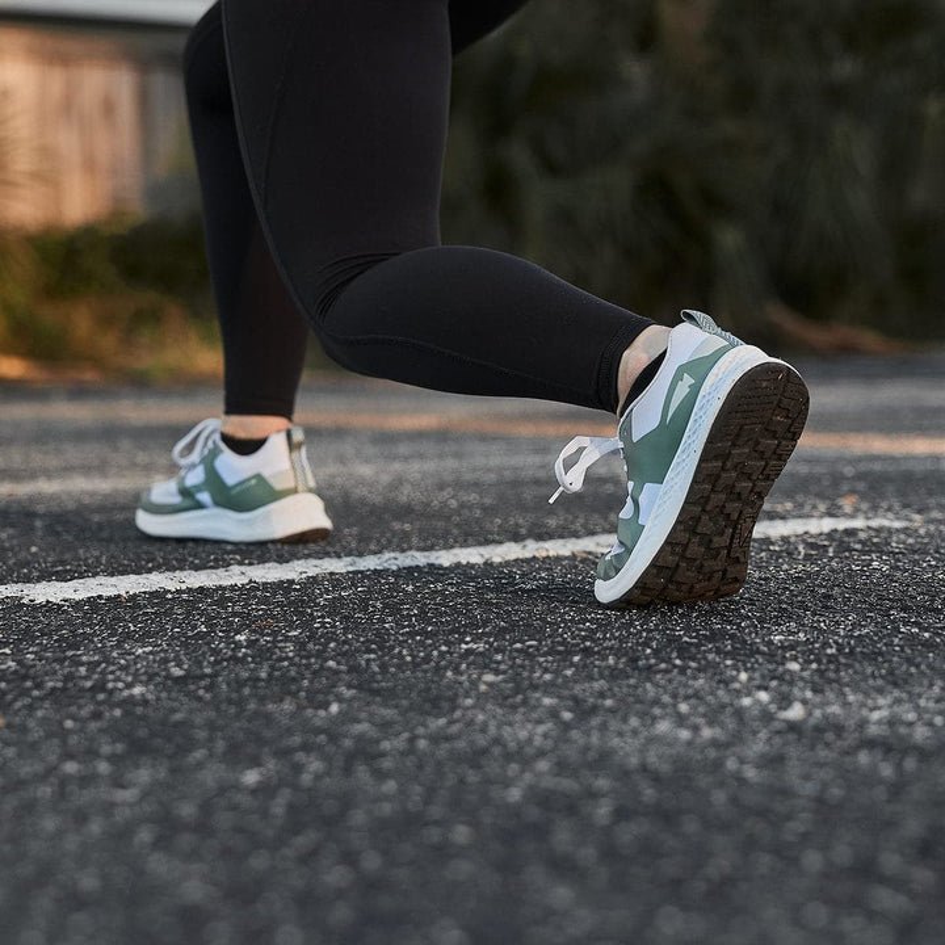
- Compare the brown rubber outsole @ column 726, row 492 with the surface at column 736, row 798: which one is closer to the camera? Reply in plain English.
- The surface at column 736, row 798 is closer.
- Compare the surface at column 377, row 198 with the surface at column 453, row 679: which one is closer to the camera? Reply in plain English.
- The surface at column 453, row 679 is closer.
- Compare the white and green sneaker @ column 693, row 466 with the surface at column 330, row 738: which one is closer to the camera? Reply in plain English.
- The surface at column 330, row 738 is closer.
